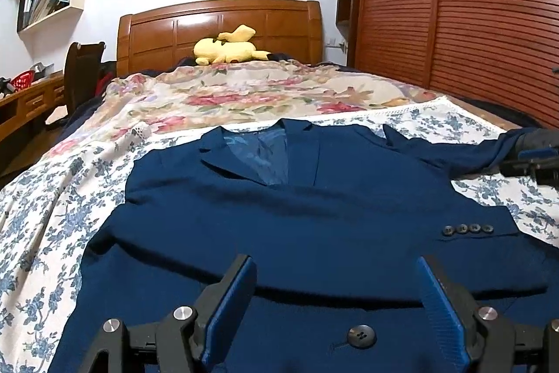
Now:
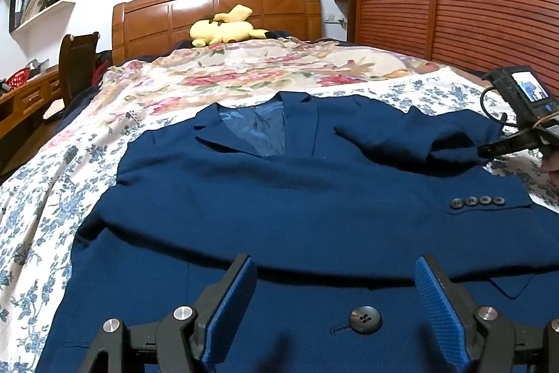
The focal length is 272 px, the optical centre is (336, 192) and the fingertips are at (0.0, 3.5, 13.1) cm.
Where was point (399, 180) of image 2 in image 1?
[395, 209]
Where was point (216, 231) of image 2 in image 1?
[227, 254]
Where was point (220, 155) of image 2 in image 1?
[226, 181]
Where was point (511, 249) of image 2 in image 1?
[497, 273]
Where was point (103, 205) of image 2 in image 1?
[113, 222]
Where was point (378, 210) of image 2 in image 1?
[376, 238]
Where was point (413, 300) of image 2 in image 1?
[406, 320]
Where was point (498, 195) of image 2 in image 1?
[487, 223]
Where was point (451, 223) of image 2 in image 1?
[442, 249]
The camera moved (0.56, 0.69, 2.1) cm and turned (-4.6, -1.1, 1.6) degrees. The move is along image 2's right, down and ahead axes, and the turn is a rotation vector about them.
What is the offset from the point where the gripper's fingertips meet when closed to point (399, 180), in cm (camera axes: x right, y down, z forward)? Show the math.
Same point in image 1: (395, 209)
Lens distortion: small
Without the rotation = (395, 209) rotated by (4.6, 1.1, -1.6) degrees = (401, 185)
Parallax in y = 185 − 180 = 5 px, too small to triangulate
Depth by eye ≈ 27.3 cm
Right of the camera ≈ 6.5 cm
Down from the camera ≈ -1.2 cm
Offset = (right, down, depth) − fingertips = (6.5, -1.2, 27.3) − (0.0, 3.5, 13.1) = (6.5, -4.7, 14.2) cm
Between the fingers? no
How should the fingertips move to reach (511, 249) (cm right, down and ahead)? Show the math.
Same point in image 1: (497, 273)
Lens distortion: too large to triangulate
Depth by eye ≈ 18.1 cm
Right of the camera ≈ 14.0 cm
Down from the camera ≈ 4.5 cm
Offset = (right, down, depth) − fingertips = (14.0, 4.5, 18.1) − (0.0, 3.5, 13.1) = (14.0, 1.0, 5.0) cm
Between the fingers? no
